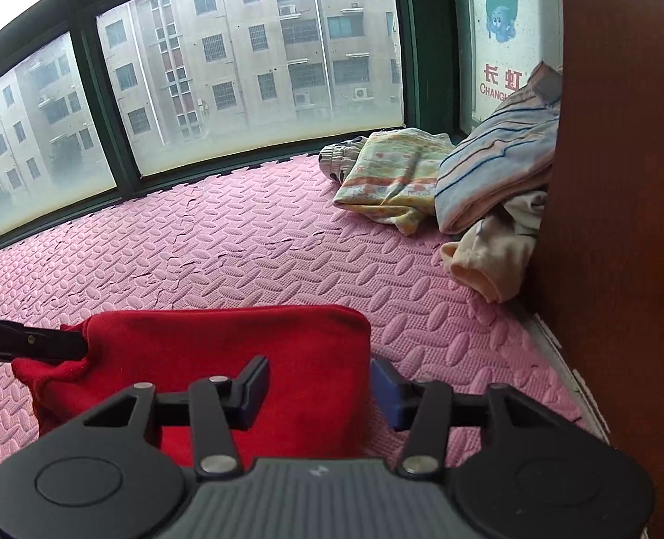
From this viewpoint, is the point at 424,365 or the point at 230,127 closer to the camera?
the point at 424,365

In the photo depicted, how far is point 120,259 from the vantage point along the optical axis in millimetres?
425

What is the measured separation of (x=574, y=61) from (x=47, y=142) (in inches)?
33.04

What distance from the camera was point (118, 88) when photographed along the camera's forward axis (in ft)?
1.616

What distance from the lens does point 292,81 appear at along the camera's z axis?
58.2 centimetres

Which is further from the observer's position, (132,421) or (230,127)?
(230,127)

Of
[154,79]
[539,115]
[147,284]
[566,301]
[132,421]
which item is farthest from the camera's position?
[154,79]

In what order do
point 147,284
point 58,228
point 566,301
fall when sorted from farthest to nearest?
point 58,228 > point 147,284 > point 566,301

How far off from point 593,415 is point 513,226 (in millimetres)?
178

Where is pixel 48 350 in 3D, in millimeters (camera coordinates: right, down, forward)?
(-156, 44, 138)

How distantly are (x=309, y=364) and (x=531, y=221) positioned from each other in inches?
8.54

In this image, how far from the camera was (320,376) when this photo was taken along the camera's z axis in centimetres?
18.3

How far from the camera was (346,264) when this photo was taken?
13.50 inches

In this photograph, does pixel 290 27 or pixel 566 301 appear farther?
pixel 290 27

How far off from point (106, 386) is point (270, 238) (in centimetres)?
26.9

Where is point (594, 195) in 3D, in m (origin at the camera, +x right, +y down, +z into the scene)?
(0.167, -0.048, 0.167)

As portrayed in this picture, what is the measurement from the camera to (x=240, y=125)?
609mm

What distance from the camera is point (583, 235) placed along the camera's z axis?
0.186 metres

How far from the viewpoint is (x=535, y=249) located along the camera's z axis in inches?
9.75

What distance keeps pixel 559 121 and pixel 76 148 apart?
780 millimetres

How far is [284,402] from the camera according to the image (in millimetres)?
170

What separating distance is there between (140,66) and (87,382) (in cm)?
58.6

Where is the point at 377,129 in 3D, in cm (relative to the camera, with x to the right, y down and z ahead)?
(9.7, -29.1, 66.9)
